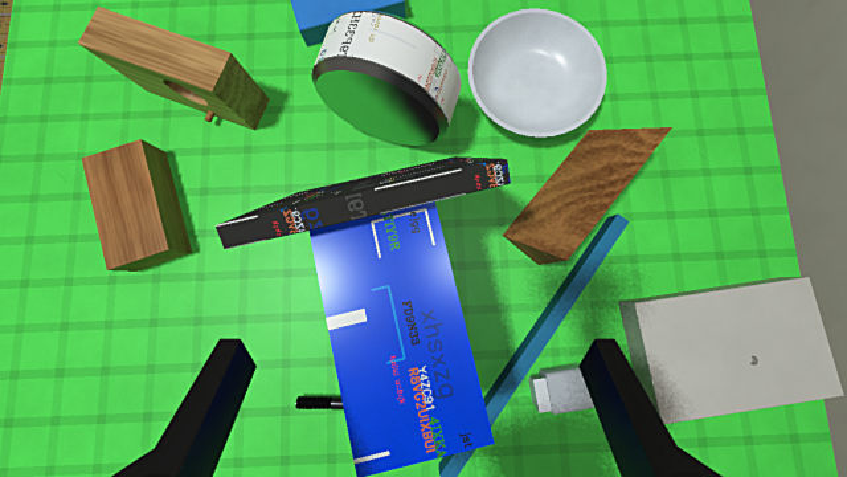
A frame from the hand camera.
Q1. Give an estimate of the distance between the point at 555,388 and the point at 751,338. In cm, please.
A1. 13 cm

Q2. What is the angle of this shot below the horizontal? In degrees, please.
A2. 82 degrees

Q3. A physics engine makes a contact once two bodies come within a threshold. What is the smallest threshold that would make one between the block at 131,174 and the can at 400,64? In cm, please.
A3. 12 cm

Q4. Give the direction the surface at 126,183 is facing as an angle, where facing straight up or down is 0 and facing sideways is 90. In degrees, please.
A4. 0 degrees

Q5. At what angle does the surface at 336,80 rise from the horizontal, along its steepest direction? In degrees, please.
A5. 90 degrees

